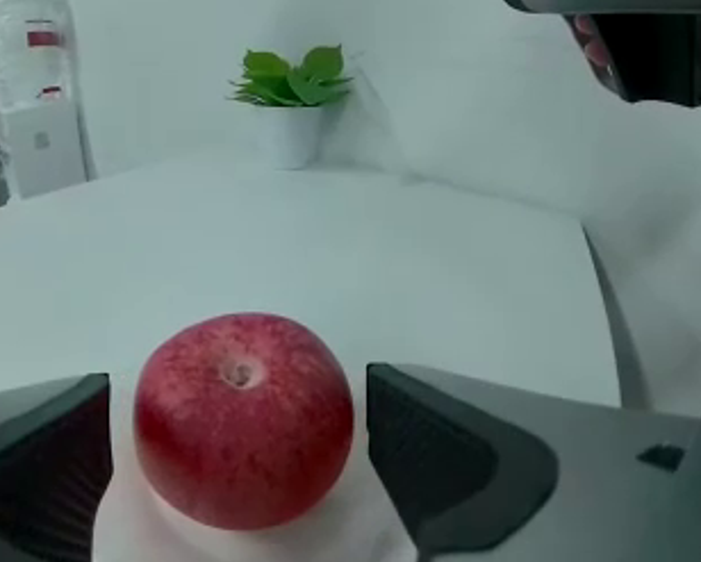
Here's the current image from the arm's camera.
Input: How far into the scene is the surface at <7, 244>, counting from the camera?
[A] 459mm
[B] 1907mm
[C] 225mm
[D] 935mm
Output: C
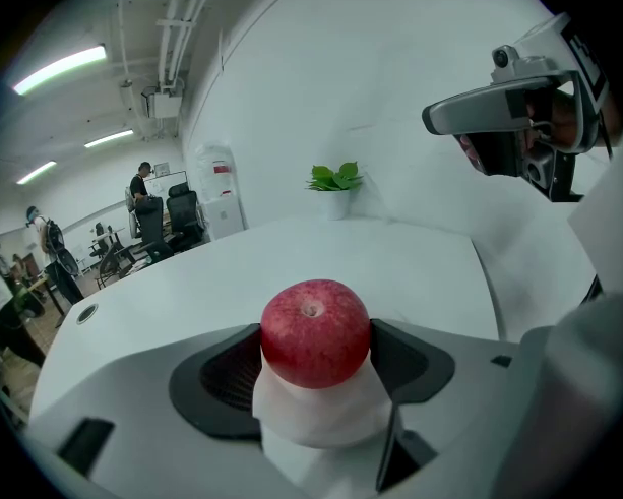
Input: How far into the scene is the surface at <182, 211>, counting from the camera?
[A] 809mm
[B] 1653mm
Output: B
